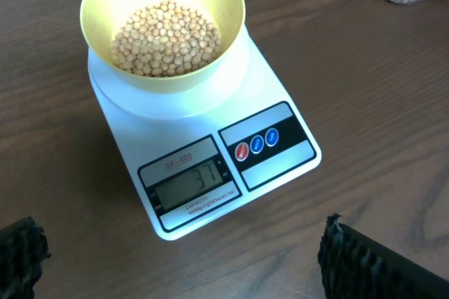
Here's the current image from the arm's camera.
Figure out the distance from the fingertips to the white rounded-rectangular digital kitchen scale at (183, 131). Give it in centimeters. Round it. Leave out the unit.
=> 15
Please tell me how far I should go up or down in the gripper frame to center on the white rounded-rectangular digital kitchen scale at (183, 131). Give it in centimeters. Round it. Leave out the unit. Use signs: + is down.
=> 3
